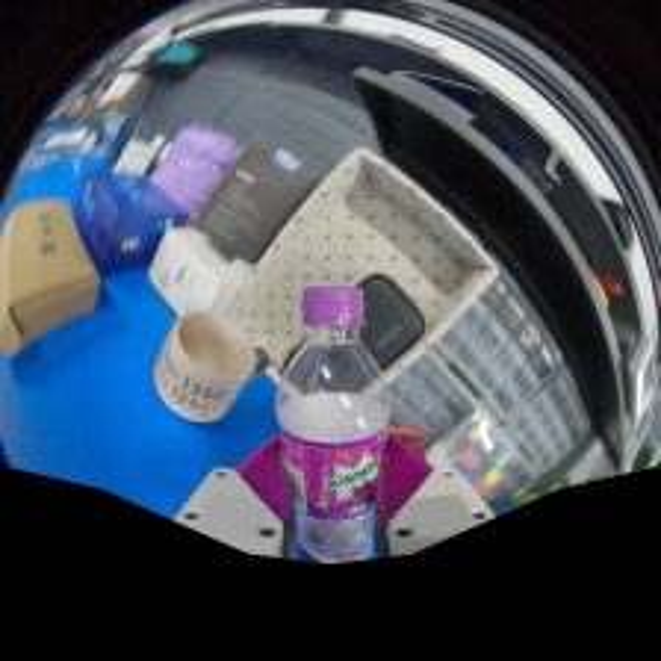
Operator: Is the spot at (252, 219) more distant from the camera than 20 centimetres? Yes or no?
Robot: Yes.
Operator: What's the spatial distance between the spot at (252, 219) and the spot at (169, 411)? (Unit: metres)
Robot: ~0.311 metres
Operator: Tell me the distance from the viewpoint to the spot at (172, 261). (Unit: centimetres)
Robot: Roughly 32.3 centimetres from the viewpoint.
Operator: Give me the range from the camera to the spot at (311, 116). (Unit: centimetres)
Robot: The spot at (311, 116) sits about 49.7 centimetres away.
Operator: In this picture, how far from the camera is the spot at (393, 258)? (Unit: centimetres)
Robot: Estimated at 37.6 centimetres.
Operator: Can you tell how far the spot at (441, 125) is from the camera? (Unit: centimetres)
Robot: The spot at (441, 125) sits about 21.6 centimetres away.
